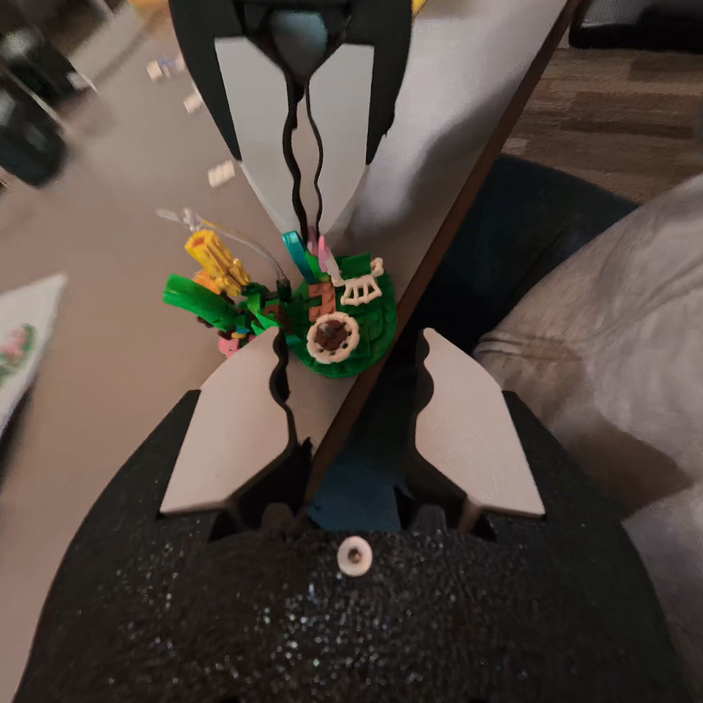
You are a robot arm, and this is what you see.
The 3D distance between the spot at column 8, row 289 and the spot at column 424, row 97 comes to 43.4 centimeters.
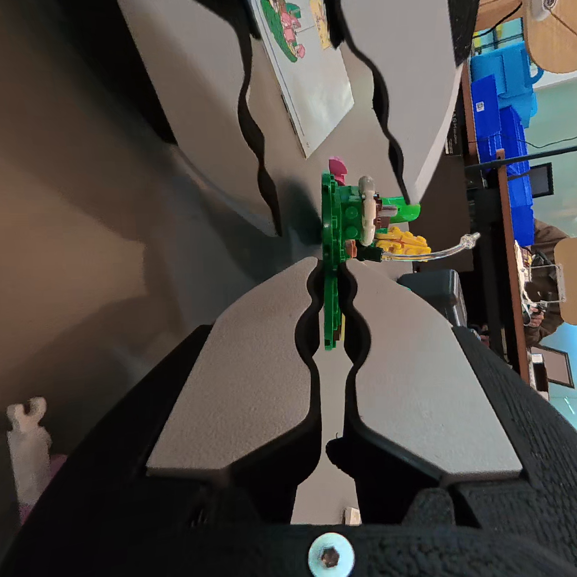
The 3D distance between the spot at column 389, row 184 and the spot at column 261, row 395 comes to 37.0 centimeters.
